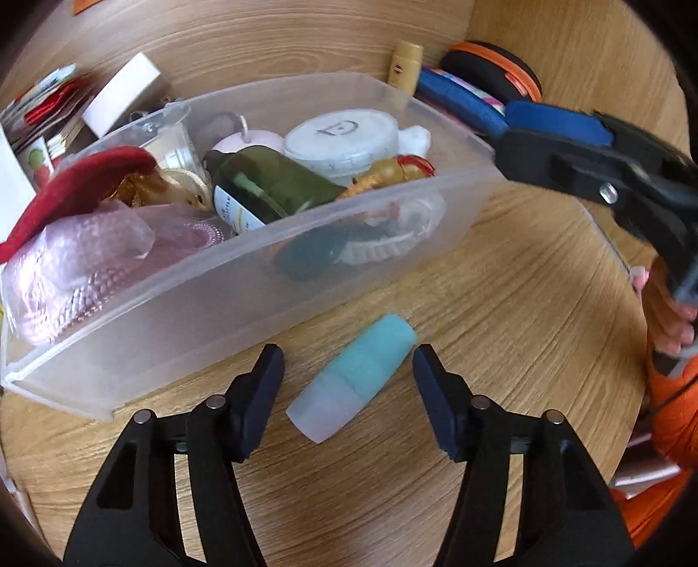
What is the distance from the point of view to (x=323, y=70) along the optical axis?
0.824 feet

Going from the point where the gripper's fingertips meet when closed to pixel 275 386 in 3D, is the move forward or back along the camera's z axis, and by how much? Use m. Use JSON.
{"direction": "back", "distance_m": 0.029}

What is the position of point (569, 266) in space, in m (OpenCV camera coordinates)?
(0.205, -0.016, 0.189)

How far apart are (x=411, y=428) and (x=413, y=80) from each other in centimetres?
36.3

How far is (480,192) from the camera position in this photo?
0.390 feet

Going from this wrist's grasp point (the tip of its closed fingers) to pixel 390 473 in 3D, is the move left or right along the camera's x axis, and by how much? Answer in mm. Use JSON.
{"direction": "right", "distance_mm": 19}

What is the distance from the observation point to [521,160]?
0.066 meters

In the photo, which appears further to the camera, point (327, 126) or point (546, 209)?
point (546, 209)

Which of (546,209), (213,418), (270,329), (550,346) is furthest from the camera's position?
(546,209)

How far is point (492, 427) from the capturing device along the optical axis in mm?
61

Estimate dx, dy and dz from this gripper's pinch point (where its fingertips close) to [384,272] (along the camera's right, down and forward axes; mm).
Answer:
(18, -40, 11)

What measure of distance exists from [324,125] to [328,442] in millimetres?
165

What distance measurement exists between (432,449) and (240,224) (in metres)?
0.132

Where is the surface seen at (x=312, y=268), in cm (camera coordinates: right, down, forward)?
(-1.4, -0.5, 9.6)

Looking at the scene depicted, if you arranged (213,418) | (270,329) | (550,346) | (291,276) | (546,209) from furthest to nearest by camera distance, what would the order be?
(546,209)
(550,346)
(270,329)
(291,276)
(213,418)

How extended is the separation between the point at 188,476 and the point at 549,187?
18.7 cm

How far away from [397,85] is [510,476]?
1.329ft

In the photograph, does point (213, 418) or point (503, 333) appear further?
point (503, 333)

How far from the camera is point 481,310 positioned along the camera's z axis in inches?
5.99

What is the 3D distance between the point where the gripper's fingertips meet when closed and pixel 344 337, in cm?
0.9

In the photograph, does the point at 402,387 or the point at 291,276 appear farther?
the point at 402,387

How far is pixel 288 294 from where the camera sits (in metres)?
0.102

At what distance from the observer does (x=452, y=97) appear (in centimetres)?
25.0

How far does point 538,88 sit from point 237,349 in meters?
0.417

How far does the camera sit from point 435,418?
8.2 centimetres

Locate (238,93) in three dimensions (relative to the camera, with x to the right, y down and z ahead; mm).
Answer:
(-80, -136, 144)

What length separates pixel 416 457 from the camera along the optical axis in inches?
4.11
